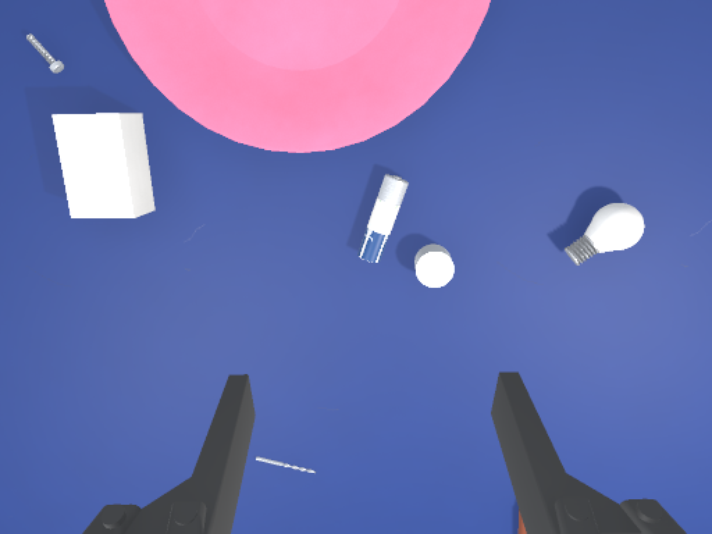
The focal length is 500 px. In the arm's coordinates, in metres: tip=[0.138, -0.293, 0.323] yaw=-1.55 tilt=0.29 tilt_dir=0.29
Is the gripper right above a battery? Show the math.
Battery: at (383, 219)
Spot straight below the gripper: (386, 226)
Offset right in the image ≈ -0.003 m
Offset up in the image ≈ 0.005 m
Image right, in the arm's axes = (cos(yaw), sin(yaw)) = (cos(-1.55), sin(-1.55)) = (0.021, -1.000)
Image up, in the arm's axes = (-sin(yaw), cos(yaw)) = (1.000, 0.021)
Move = offset right × image right + offset up × image up = -0.003 × (0.021, -1.000) + 0.005 × (1.000, 0.021) = (0.005, 0.003) m
Goal = tip + move = (0.138, -0.293) + (0.005, 0.003) = (0.143, -0.290) m
Distance to move = √(0.005² + 0.003²) = 0.006 m
Lined up (within 0.02 m)? 0.006 < 0.02, so yes
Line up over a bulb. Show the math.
Bulb: at (608, 232)
Spot straight below the gripper: (386, 226)
Offset right in the image ≈ 0.154 m
Offset up in the image ≈ -0.001 m
Image right, in the arm's axes = (cos(yaw), sin(yaw)) = (cos(-1.55), sin(-1.55)) = (0.021, -1.000)
Image up, in the arm's axes = (-sin(yaw), cos(yaw)) = (1.000, 0.021)
Move = offset right × image right + offset up × image up = 0.154 × (0.021, -1.000) + (-0.001) × (1.000, 0.021) = (0.002, -0.154) m
Goal = tip + move = (0.138, -0.293) + (0.002, -0.154) = (0.140, -0.447) m
Distance to move = √(0.002² + (-0.154)²) = 0.154 m
Lined up before the move (within 0.02 m)? 0.154 ≥ 0.02, so no
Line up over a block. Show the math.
Block: at (104, 164)
Spot straight below the gripper: (386, 226)
Offset right in the image ≈ -0.201 m
Offset up in the image ≈ 0.046 m
Image right, in the arm's axes = (cos(yaw), sin(yaw)) = (cos(-1.55), sin(-1.55)) = (0.021, -1.000)
Image up, in the arm's axes = (-sin(yaw), cos(yaw)) = (1.000, 0.021)
Move = offset right × image right + offset up × image up = -0.201 × (0.021, -1.000) + 0.046 × (1.000, 0.021) = (0.042, 0.202) m
Goal = tip + move = (0.138, -0.293) + (0.042, 0.202) = (0.180, -0.091) m
Distance to move = √(0.042² + 0.202²) = 0.206 m
Lined up before the move (within 0.02 m)? 0.206 ≥ 0.02, so no
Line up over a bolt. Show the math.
Bolt: at (46, 54)
Spot straight below the gripper: (386, 226)
Offset right in the image ≈ -0.249 m
Offset up in the image ≈ 0.122 m
Image right, in the arm's axes = (cos(yaw), sin(yaw)) = (cos(-1.55), sin(-1.55)) = (0.021, -1.000)
Image up, in the arm's axes = (-sin(yaw), cos(yaw)) = (1.000, 0.021)
Move = offset right × image right + offset up × image up = -0.249 × (0.021, -1.000) + 0.122 × (1.000, 0.021) = (0.117, 0.252) m
Goal = tip + move = (0.138, -0.293) + (0.117, 0.252) = (0.255, -0.041) m
Distance to move = √(0.117² + 0.252²) = 0.278 m
Lined up before the move (within 0.02 m)? 0.278 ≥ 0.02, so no
